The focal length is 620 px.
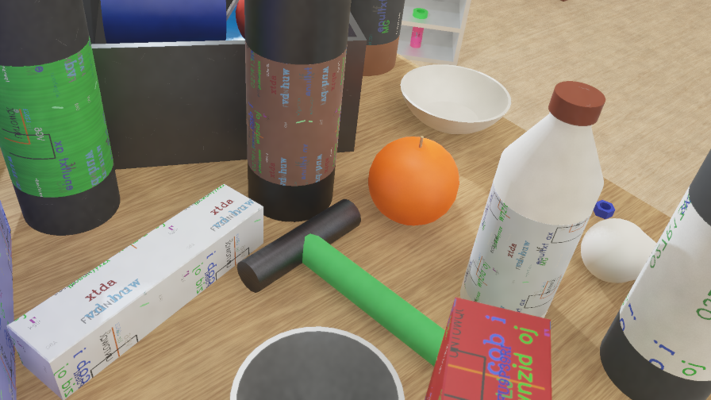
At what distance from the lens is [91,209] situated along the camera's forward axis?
0.495m

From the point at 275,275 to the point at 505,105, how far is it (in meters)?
0.329

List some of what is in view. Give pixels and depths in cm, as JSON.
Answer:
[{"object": "box", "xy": [136, 290], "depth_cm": 41.0}, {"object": "bulb", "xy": [616, 250], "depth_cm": 48.4}, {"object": "bottle", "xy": [538, 206], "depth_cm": 38.7}, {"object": "nut", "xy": [604, 209], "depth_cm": 57.6}]

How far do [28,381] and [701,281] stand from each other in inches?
16.35

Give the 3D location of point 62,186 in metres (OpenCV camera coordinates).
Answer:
(-0.220, -0.010, 0.468)

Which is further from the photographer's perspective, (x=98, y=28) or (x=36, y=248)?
(x=98, y=28)

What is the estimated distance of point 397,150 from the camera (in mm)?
513

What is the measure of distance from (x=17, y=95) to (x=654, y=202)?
1.884 metres

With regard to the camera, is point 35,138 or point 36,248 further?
point 36,248

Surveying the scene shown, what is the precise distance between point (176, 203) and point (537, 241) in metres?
0.305

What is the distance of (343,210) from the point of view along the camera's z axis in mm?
514

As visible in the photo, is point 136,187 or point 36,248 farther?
point 136,187

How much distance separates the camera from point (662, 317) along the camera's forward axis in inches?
15.29

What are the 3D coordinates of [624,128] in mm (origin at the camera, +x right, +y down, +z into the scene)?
(959, -254, 2230)

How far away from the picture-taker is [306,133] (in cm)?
47.9

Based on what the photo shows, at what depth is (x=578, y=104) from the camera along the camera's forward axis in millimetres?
360

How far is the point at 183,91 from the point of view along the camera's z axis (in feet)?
1.750

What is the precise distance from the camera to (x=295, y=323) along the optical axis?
0.454m
